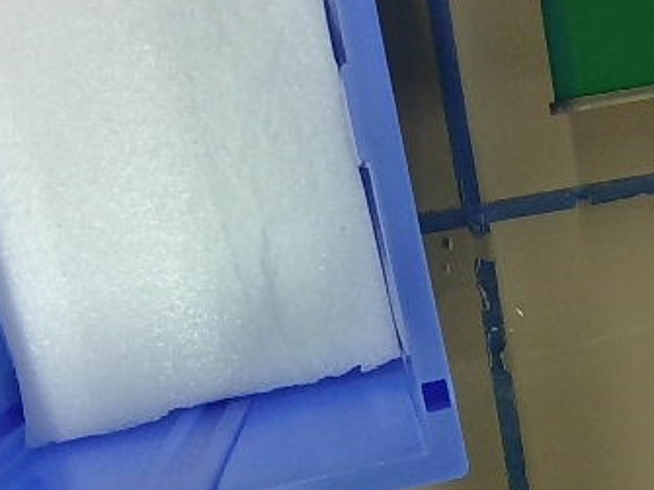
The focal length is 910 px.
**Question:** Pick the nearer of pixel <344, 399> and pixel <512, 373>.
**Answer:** pixel <344, 399>

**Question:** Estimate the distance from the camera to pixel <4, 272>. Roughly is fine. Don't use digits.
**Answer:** three hundred ninety-seven millimetres

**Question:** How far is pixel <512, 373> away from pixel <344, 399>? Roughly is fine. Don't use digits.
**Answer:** one hundred two millimetres

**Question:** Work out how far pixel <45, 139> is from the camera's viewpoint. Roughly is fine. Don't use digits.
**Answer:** three hundred ninety-three millimetres

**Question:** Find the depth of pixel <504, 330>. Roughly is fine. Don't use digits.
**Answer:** four hundred thirty-two millimetres

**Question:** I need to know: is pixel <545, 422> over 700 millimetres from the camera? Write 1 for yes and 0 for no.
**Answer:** 0

